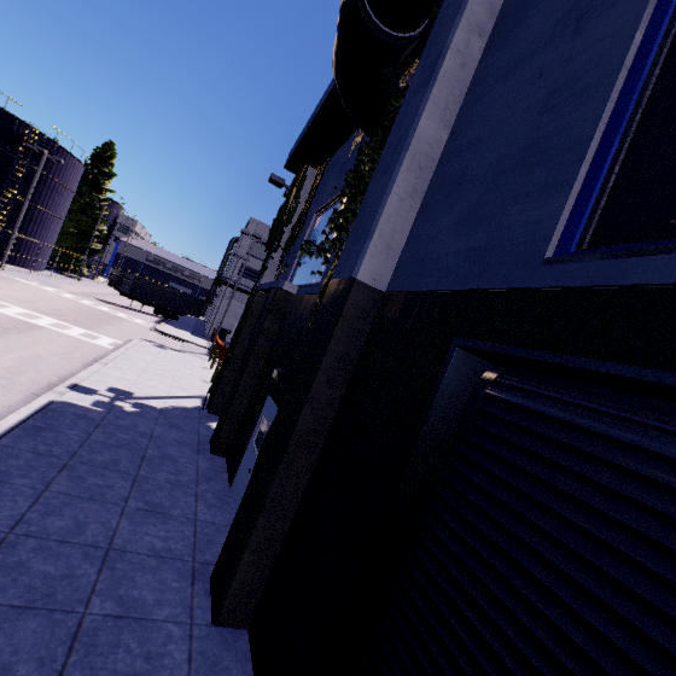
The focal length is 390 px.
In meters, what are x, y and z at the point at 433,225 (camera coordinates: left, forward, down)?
(-1.15, 4.68, -1.34)

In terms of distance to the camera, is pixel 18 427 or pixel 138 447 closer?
pixel 18 427

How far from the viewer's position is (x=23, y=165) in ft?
116

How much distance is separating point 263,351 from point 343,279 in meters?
5.93

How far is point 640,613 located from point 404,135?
5390 mm

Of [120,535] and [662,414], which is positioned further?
[120,535]

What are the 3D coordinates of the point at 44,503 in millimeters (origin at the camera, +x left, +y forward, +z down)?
(4627, 5999, 2622)

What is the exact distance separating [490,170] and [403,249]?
4.82 ft

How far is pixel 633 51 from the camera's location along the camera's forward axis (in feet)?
9.65

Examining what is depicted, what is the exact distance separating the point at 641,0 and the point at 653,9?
132 mm

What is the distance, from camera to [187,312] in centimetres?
4860

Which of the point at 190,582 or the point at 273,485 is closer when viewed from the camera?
the point at 273,485

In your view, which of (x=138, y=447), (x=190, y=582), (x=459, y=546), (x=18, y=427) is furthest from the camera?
(x=138, y=447)

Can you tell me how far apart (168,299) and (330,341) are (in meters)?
45.0

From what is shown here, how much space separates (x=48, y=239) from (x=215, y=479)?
4367 cm

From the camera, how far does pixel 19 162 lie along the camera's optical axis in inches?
1367

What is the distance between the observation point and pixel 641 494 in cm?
196

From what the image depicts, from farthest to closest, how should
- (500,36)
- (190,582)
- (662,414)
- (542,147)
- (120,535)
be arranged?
(120,535)
(190,582)
(500,36)
(542,147)
(662,414)

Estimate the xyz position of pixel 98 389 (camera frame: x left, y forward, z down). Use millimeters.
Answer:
(7572, 12215, 1644)

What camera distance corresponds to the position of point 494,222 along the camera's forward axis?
3606 millimetres

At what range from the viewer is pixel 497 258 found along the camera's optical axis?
3.35 m

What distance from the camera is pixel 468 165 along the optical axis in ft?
14.6

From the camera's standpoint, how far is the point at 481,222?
3.80m
